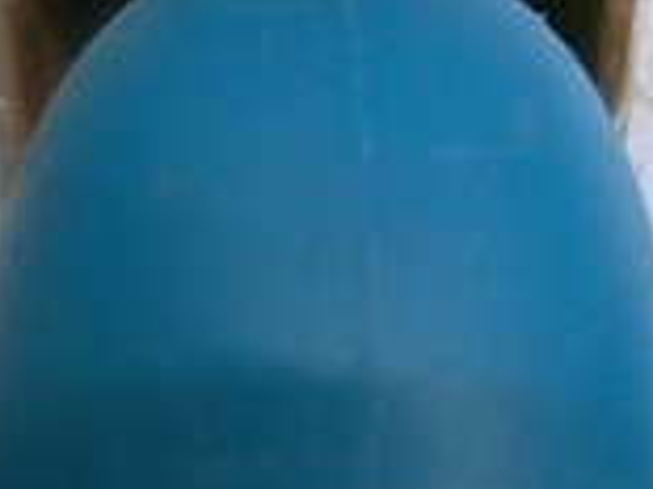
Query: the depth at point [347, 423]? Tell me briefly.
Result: About 6.7 centimeters.
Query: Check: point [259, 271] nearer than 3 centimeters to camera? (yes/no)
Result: no
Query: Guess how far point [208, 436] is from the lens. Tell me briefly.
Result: Somewhere near 6.6 centimeters.
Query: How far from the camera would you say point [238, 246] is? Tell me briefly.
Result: 7.1 centimeters or so.
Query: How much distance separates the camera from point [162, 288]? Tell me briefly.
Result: Around 7.0 centimeters.
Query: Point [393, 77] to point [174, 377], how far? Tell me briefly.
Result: About 3.1 centimeters apart.
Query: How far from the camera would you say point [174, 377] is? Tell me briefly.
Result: Looks like 6.7 centimeters.
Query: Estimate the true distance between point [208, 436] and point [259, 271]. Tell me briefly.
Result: Roughly 1.3 centimeters in a straight line.
